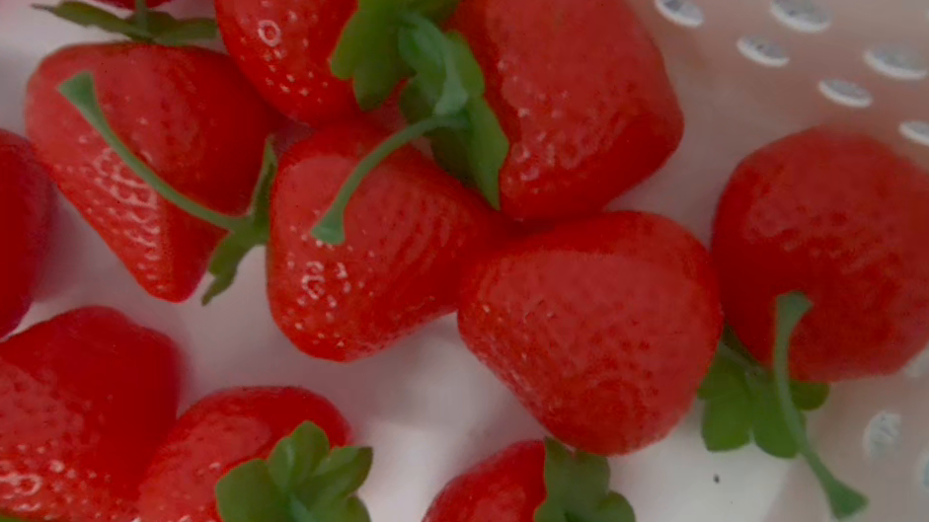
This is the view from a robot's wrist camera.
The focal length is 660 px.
[request] How much is the width of the red strawberry near x=183, y=109? Tell me briefly.
[reply] Somewhere near 3.4 cm.
[request] depth of the red strawberry near x=183, y=109
Answer in a sentence.
[reply] I'd say 10.9 cm.
